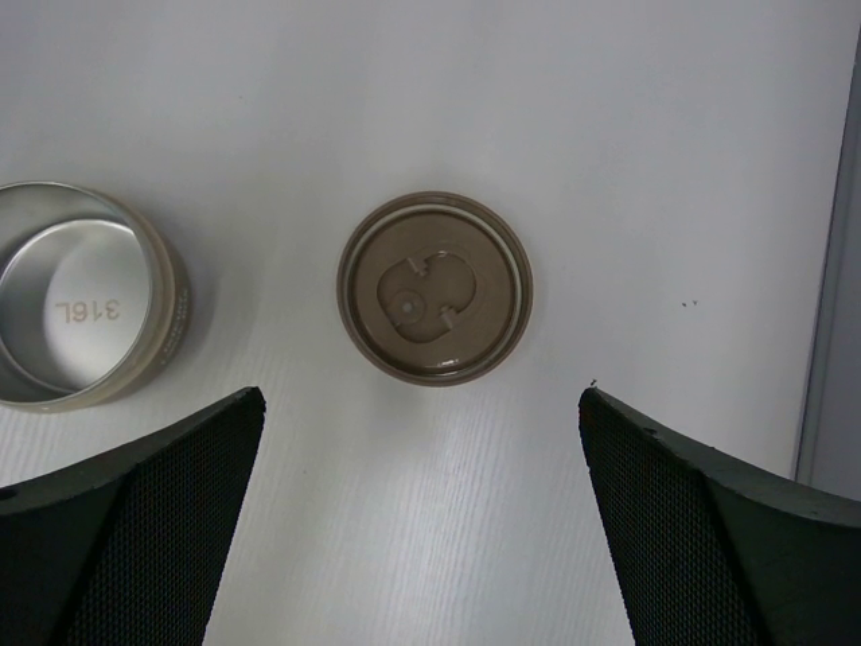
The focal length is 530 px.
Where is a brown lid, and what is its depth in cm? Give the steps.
Location: (435, 276)
Edges: (338, 289), (530, 289)
Size in the image = 530 - 338 = 192 px
Real size ~ 11.5 cm
Depth = focal length * real size / size in the image = 530 * 11.5 / 192 = 31.7 cm
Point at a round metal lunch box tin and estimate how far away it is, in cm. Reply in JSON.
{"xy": [94, 285], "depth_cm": 30.1}
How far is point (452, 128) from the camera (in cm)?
33.9
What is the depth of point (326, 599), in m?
0.30
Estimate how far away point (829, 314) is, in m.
0.35
